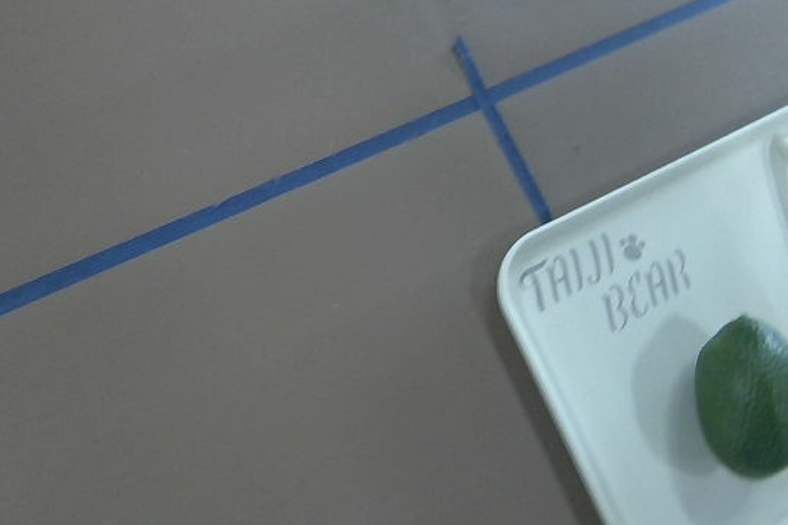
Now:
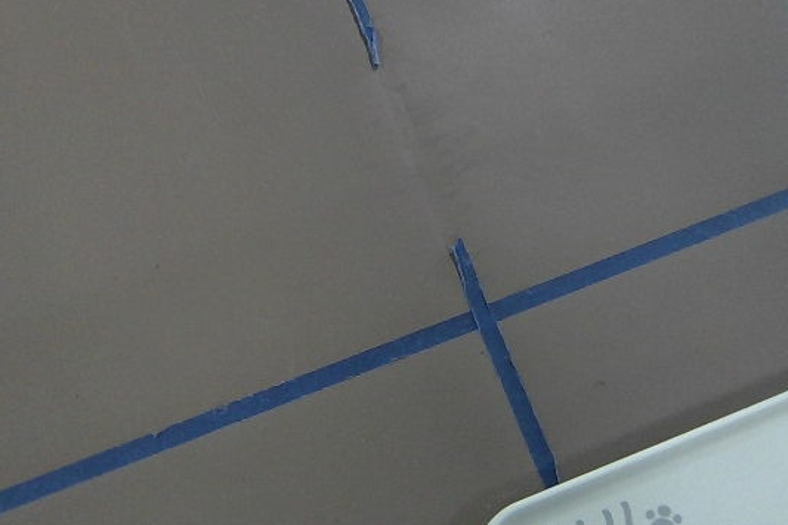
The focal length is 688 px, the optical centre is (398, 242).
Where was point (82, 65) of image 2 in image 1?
out of view
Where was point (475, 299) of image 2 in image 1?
[475, 85]
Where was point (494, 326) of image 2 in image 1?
[493, 106]
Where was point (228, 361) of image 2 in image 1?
[274, 141]
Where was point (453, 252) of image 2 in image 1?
[454, 47]
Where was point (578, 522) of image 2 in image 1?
[571, 251]
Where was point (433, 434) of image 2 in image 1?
[454, 192]
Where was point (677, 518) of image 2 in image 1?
[642, 243]
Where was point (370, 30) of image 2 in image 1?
out of view
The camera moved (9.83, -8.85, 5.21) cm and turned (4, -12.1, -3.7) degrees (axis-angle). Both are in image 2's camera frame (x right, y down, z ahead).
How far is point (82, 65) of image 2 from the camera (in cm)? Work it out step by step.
In image 1: out of view, so can't triangulate
Estimated depth: about 36.9 cm
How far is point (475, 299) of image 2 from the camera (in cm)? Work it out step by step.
In image 1: (475, 85)
Lens distortion: small
Corrected for the turn = (475, 85) rotated by (-4, 12.1, 3.7) degrees = (635, 139)
Shift in x = 635 - 475 = 160 px
Pixels from centre = 635 - 398 = 237 px
Depth = (focal length * move right - pixels from centre * move ahead) / shift = (688 * 9.83 - 237 * 5.21) / 160 = (6763.04 - 1234.77) / 160 = 5528.27 / 160 = 34.6 cm
